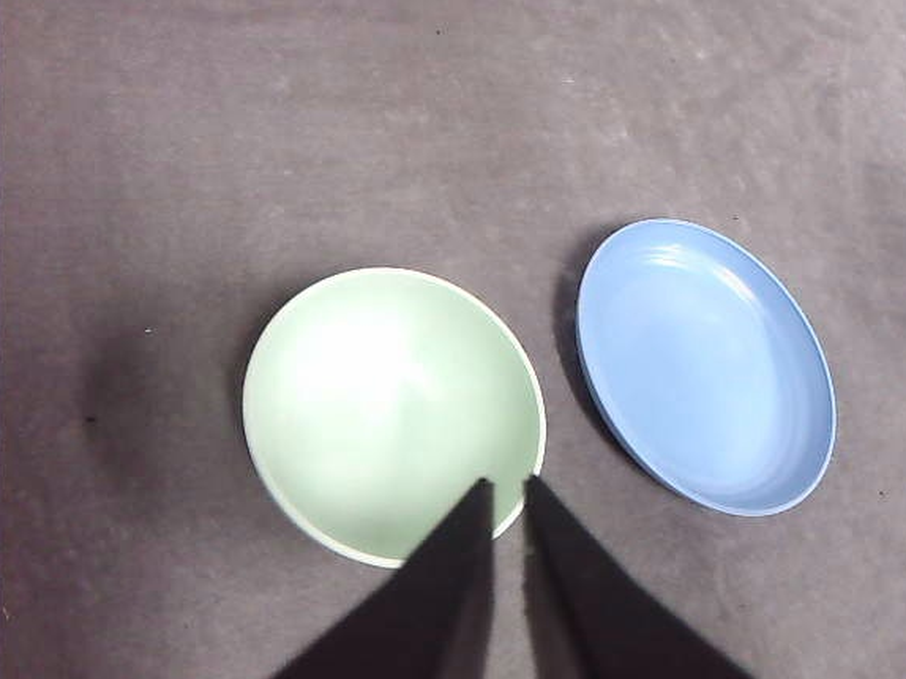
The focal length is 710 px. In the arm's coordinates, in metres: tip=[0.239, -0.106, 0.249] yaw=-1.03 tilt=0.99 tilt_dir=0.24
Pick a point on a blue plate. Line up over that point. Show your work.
Blue plate: pixel (707, 371)
Where the gripper would land: (294, 671)
Offset right in the image ≈ 0.238 m
Offset up in the image ≈ 0.189 m
Image right, in the arm's axes = (cos(yaw), sin(yaw)) = (cos(-1.03), sin(-1.03)) = (0.515, -0.857)
Image up, in the arm's axes = (-sin(yaw), cos(yaw)) = (0.857, 0.515)
Move = offset right · image right + offset up · image up = 0.238 · (0.515, -0.857) + 0.189 · (0.857, 0.515) = (0.285, -0.107) m
Goal = tip + move = (0.239, -0.106) + (0.285, -0.107) = (0.524, -0.213) m
Length of the move = √(0.285² + (-0.107)²) = 0.304 m
Lined up before the move (within 0.02 m)? 0.304 ≥ 0.02, so no
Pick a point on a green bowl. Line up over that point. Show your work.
Green bowl: pixel (392, 392)
Where the gripper would land: (294, 671)
Offset right in the image ≈ 0.026 m
Offset up in the image ≈ 0.129 m
Image right, in the arm's axes = (cos(yaw), sin(yaw)) = (cos(-1.03), sin(-1.03)) = (0.515, -0.857)
Image up, in the arm's axes = (-sin(yaw), cos(yaw)) = (0.857, 0.515)
Move = offset right · image right + offset up · image up = 0.026 · (0.515, -0.857) + 0.129 · (0.857, 0.515) = (0.124, 0.044) m
Goal = tip + move = (0.239, -0.106) + (0.124, 0.044) = (0.363, -0.062) m
Length of the move = √(0.124² + 0.044²) = 0.132 m
Lined up before the move (within 0.02 m)? 0.132 ≥ 0.02, so no
